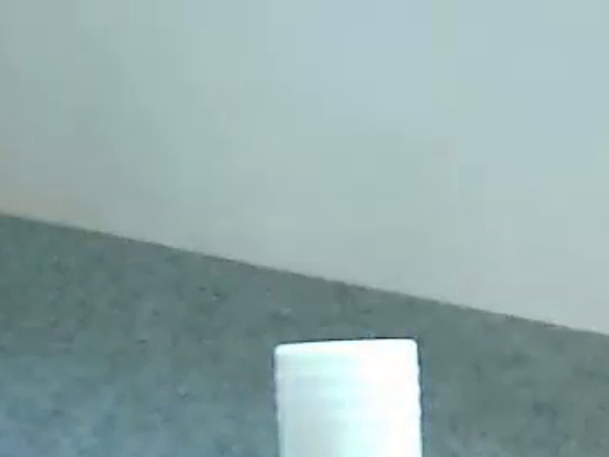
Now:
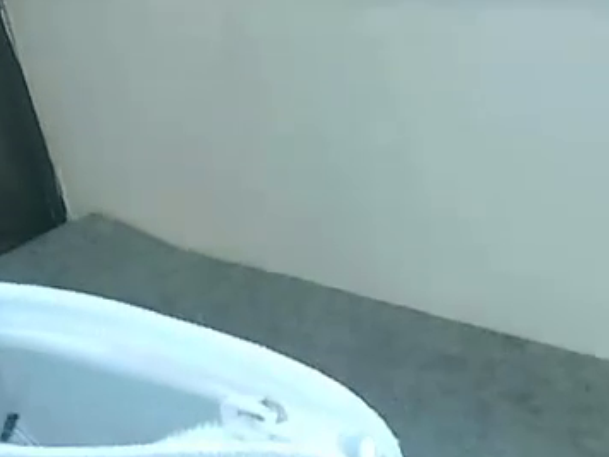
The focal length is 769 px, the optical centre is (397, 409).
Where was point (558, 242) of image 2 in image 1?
[380, 186]
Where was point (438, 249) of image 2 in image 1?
[256, 197]
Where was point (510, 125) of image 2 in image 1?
[311, 62]
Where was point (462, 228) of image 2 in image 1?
[278, 174]
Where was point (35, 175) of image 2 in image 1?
out of view
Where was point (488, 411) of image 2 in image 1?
hidden
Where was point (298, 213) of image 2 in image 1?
[95, 162]
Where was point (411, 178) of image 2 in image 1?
[213, 122]
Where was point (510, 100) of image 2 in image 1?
[306, 34]
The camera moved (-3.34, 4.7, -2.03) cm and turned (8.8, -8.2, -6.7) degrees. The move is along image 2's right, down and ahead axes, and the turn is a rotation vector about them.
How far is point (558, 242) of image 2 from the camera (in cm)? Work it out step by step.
Same point in image 1: (380, 186)
Lens distortion: small
Corrected for the turn = (380, 186) rotated by (-8.8, 8.2, 6.7) degrees = (508, 314)
Parallax in y = 314 - 242 = 72 px
Pixels from centre = 314 - 409 = -95 px
Depth = (focal length * move down - pixels from centre * move ahead) / parallax = (769 * 4.7 - (-95) * (-2.03)) / 72 = (3614.3 - 192.85) / 72 = 3421.45 / 72 = 47.5 cm
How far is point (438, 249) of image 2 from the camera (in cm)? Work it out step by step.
Same point in image 1: (256, 197)
Lens distortion: small
Corrected for the turn = (256, 197) rotated by (-8.8, 8.2, 6.7) degrees = (388, 314)
Parallax in y = 314 - 249 = 65 px
Pixels from centre = 314 - 409 = -95 px
Depth = (focal length * move down - pixels from centre * move ahead) / parallax = (769 * 4.7 - (-95) * (-2.03)) / 65 = (3614.3 - 192.85) / 65 = 3421.45 / 65 = 52.6 cm
